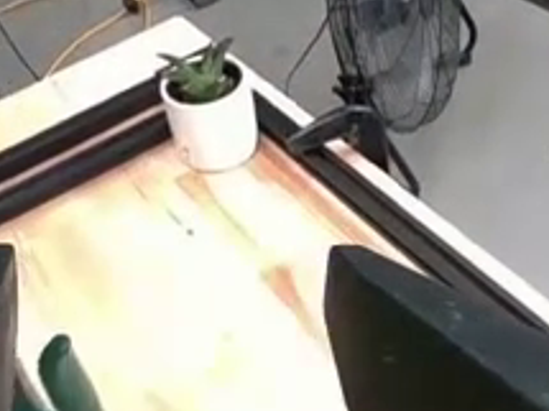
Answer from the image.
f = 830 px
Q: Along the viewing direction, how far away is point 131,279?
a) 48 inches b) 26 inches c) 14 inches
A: b
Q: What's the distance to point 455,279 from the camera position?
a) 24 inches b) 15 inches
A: a
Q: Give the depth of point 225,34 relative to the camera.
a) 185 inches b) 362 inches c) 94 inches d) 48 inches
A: c
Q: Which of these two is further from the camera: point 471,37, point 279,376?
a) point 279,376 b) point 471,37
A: b
